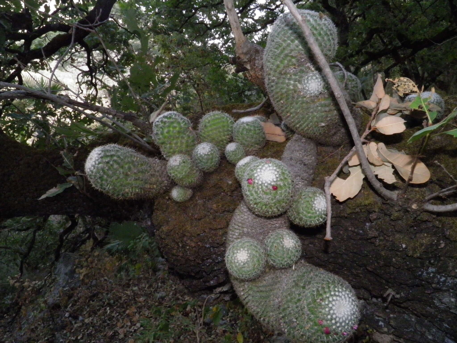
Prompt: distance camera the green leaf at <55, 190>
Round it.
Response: 0.65 meters

